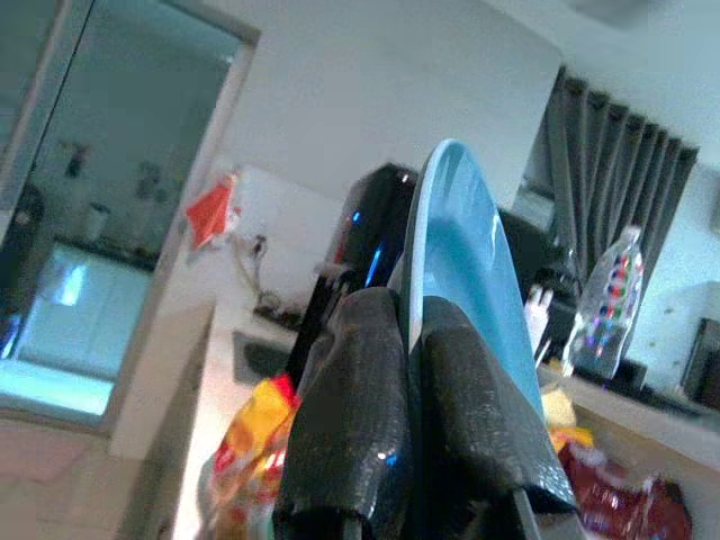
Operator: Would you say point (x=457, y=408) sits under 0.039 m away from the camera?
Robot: No.
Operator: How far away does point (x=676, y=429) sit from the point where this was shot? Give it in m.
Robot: About 0.567 m.
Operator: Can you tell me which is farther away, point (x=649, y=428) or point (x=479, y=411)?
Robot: Point (x=649, y=428).
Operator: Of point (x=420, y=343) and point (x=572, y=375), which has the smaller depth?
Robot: Point (x=420, y=343).
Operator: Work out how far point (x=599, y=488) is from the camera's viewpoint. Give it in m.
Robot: About 0.508 m.
